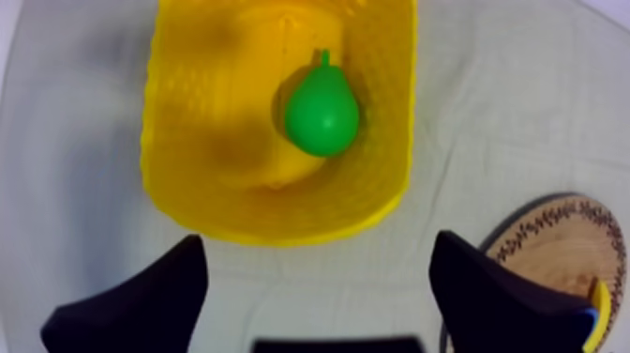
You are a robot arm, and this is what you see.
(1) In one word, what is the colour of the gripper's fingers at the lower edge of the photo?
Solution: Black
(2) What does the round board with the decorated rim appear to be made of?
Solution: Wood
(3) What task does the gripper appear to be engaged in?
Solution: The gripper appears to be placing a toy pear into a basket or picking it up from there.
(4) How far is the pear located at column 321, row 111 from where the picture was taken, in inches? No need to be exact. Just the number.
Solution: 11
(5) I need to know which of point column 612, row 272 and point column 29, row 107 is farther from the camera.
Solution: point column 612, row 272
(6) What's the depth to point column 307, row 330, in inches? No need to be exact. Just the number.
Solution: 15
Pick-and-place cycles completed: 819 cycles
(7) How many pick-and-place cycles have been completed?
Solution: A total of 819 pick-and-place cycles have been completed.
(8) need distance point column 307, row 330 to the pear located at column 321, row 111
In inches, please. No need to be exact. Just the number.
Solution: 9
